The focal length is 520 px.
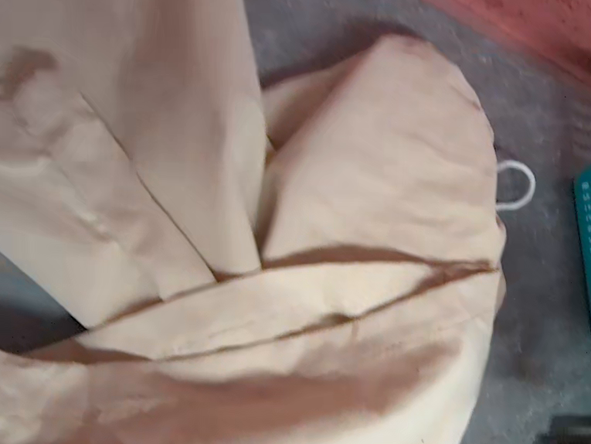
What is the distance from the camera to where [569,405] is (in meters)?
0.45

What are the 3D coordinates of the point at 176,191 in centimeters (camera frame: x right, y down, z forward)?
(-5.8, -1.3, 29.4)

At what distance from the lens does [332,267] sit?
29.7 cm

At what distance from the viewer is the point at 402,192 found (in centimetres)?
34.8

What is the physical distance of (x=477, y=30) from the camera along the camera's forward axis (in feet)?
1.60

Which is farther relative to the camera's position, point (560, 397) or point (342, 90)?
point (560, 397)

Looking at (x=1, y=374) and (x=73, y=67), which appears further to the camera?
(x=73, y=67)

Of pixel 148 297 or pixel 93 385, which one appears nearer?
pixel 93 385

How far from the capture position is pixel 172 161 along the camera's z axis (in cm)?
29.7

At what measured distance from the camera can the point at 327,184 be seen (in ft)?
1.06

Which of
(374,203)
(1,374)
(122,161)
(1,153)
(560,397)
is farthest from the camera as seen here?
(560,397)

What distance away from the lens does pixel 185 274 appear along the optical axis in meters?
0.28

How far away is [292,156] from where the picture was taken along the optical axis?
0.32 metres

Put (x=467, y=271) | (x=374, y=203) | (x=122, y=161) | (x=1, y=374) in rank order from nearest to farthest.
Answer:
(x=1, y=374)
(x=122, y=161)
(x=374, y=203)
(x=467, y=271)

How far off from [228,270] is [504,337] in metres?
0.27

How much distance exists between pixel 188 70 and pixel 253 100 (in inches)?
1.49

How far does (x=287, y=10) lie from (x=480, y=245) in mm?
208

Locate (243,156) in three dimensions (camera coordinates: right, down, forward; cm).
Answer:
(-2.5, -3.3, 30.8)

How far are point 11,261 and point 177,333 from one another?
0.268ft

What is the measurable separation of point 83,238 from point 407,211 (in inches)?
7.44

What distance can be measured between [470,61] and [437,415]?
1.015ft

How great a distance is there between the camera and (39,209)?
268 millimetres

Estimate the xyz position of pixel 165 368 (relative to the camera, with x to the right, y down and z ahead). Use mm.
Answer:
(-57, 64, 252)
